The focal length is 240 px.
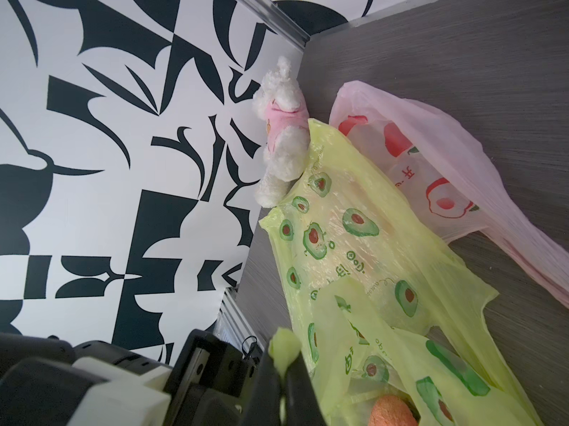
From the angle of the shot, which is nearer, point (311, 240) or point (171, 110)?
point (311, 240)

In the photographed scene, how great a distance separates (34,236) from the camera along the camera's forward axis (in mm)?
491

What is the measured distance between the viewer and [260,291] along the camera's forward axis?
2.121 ft

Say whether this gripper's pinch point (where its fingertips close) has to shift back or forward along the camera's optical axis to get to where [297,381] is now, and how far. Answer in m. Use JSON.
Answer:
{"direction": "back", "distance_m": 0.026}

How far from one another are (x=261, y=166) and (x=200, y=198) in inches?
7.86

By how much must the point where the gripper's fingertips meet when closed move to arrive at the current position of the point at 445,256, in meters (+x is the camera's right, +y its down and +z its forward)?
(0.186, -0.003, 0.181)

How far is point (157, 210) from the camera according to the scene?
1.990ft

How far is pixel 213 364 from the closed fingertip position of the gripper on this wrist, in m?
0.095

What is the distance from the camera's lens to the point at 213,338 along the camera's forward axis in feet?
0.541

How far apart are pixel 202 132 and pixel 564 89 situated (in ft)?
2.053

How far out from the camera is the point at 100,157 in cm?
51.4

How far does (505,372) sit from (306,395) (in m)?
0.306

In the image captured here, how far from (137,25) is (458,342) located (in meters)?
0.728

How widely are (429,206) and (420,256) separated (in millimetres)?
61

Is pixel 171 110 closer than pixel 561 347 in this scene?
No

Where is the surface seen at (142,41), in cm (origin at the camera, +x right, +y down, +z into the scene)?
(-28.9, -32.6, 49.8)

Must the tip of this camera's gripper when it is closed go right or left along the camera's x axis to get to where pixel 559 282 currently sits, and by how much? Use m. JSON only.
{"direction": "right", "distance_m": 0.247}

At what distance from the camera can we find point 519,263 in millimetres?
247

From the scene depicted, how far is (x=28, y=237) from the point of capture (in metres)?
0.486

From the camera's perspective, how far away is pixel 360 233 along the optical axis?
0.364 meters

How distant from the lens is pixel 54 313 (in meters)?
0.547

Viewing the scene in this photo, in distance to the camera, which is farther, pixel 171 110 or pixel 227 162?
pixel 227 162

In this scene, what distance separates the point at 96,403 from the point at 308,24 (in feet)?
2.362

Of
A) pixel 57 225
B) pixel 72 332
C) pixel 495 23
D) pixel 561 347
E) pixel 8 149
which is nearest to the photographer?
pixel 561 347

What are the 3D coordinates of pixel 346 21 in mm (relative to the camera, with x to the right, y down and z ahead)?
(136, -390, 522)

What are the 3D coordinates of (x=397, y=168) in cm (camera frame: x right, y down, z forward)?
(16.0, -5.9, 33.5)

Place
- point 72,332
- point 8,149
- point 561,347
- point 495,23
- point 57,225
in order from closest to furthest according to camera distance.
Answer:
point 561,347 → point 495,23 → point 8,149 → point 57,225 → point 72,332
